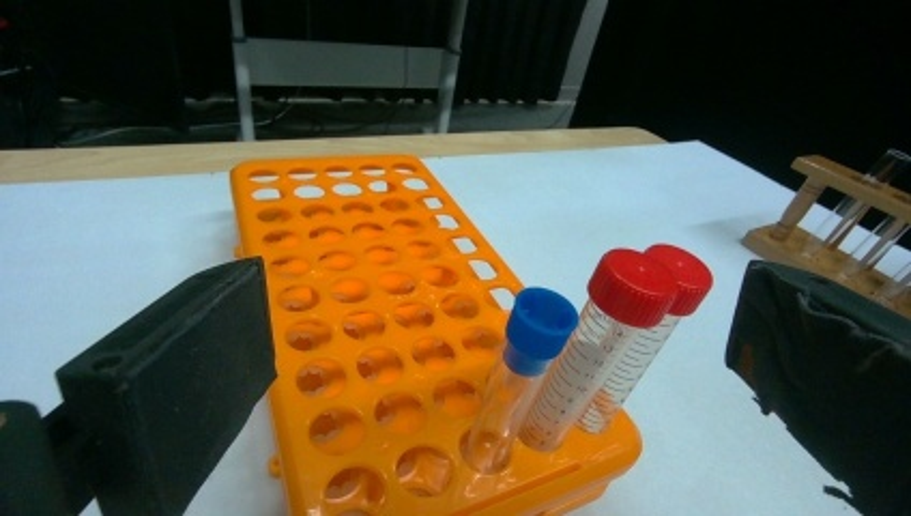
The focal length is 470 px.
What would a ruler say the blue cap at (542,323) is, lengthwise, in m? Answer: Maybe 0.023 metres.
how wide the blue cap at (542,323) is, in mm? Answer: Maybe 14 millimetres.
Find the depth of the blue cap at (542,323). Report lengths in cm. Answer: The camera is 11.5 centimetres from the blue cap at (542,323).
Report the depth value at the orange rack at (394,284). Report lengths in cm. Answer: Looks like 22.4 centimetres.
